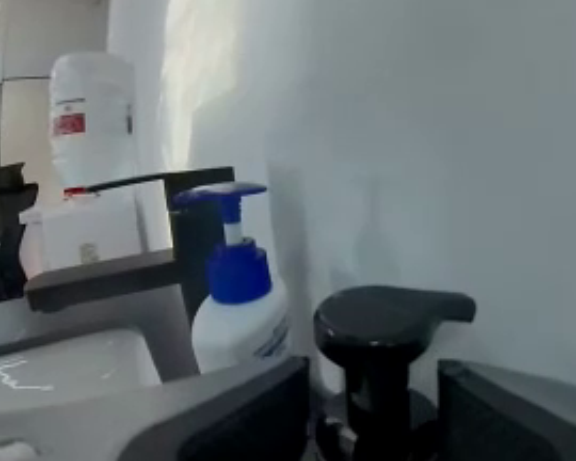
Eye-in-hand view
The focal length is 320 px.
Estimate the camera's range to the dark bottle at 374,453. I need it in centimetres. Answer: Around 10.0 centimetres.
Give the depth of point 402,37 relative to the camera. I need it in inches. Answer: Around 5.0 inches.
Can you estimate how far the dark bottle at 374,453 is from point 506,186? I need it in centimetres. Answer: Around 10.9 centimetres.
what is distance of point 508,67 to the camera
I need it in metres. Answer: Around 0.088 metres.
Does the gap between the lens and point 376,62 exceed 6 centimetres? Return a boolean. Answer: True
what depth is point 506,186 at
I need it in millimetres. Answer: Around 100 millimetres.
